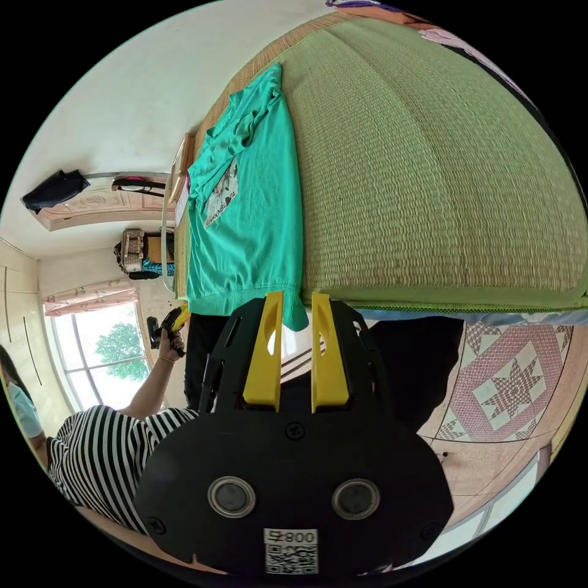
What distance is the spot at pixel (198, 376) from the camera at? Give it in cm.
Answer:
47.7cm
What is the distance between the spot at pixel (353, 212) and the spot at pixel (153, 285), measured point to point? Give it in cm.
Answer:
359.3cm
Taking depth into account, what's the distance between the spot at pixel (144, 319) and the spot at pixel (198, 376)? Give it in cm.
Answer:
313.8cm
Of the spot at pixel (182, 247) and the spot at pixel (153, 285), which has the smaller depth?
Answer:
the spot at pixel (182, 247)
depth from camera for the spot at pixel (241, 295)
Give it in cm.
Answer:
34.9cm
Using depth, how far is the spot at pixel (182, 247) from the spot at pixel (375, 284)? Give it in cm.
Answer:
109.0cm
